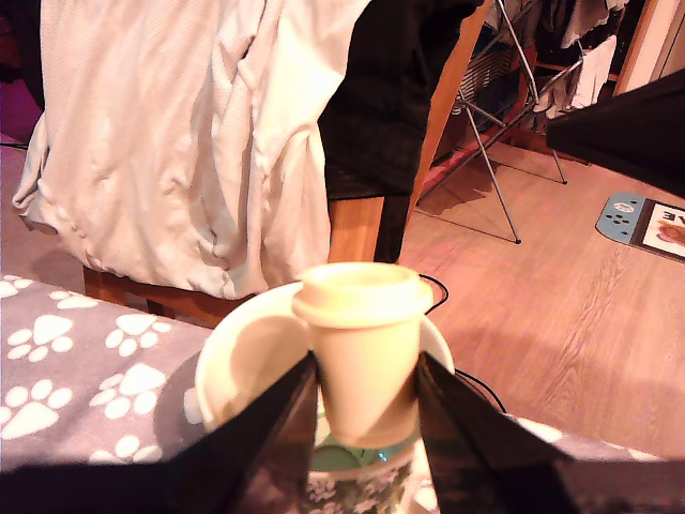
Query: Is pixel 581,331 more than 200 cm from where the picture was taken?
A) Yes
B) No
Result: B
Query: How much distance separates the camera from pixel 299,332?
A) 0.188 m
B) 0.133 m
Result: A
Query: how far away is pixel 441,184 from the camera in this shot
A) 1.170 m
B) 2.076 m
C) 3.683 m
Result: B
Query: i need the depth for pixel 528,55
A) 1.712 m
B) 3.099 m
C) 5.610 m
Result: A
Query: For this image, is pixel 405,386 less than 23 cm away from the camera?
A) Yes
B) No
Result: A
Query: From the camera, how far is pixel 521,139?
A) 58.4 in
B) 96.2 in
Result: B
